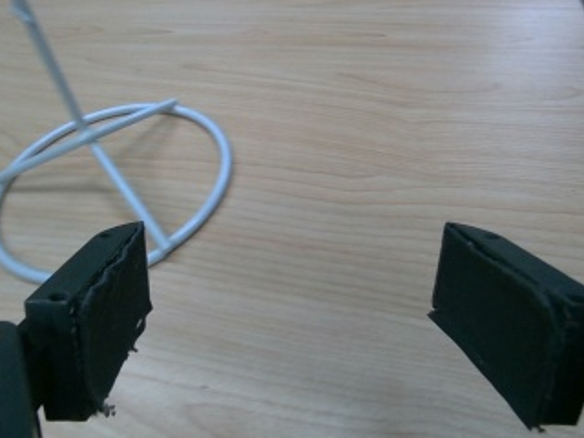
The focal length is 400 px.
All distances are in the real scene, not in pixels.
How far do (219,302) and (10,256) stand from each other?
10.9cm

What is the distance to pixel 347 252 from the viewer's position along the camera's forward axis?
0.583ft

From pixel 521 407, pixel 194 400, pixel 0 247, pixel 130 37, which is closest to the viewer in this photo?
pixel 521 407

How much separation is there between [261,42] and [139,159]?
0.475 feet

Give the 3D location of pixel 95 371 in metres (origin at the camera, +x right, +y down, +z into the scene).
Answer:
(-0.034, 0.026, 0.065)

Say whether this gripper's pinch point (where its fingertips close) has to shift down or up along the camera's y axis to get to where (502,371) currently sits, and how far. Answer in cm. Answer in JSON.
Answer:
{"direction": "down", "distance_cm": 2.2}

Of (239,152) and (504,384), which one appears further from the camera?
(239,152)

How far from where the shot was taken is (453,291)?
91mm

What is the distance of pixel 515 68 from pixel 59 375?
0.294 meters

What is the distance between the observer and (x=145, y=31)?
1.098ft

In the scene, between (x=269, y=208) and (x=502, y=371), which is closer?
(x=502, y=371)

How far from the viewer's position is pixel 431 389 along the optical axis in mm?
140

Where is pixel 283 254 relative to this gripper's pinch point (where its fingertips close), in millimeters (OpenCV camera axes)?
(-3, 10, 66)

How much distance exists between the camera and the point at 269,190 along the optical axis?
20.4cm

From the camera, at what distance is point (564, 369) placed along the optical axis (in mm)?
66

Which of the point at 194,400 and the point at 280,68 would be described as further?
the point at 280,68

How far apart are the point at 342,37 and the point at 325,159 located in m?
0.138

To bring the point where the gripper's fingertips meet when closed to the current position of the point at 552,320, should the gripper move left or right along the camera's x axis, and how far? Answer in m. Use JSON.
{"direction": "right", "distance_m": 0.042}

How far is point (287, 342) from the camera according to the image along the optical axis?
152 millimetres

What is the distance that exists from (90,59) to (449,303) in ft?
1.085

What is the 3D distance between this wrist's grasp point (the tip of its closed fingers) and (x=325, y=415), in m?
0.066

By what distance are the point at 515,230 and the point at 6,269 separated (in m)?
0.236

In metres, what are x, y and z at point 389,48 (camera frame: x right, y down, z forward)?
(0.068, -0.121, 0.288)

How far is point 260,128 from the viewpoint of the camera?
0.777 ft

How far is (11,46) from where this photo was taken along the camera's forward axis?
1.101 ft

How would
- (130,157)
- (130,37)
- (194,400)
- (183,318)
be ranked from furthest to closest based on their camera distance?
(130,37)
(130,157)
(183,318)
(194,400)

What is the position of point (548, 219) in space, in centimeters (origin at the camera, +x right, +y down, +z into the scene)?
(11.3, 0.0, 18.5)
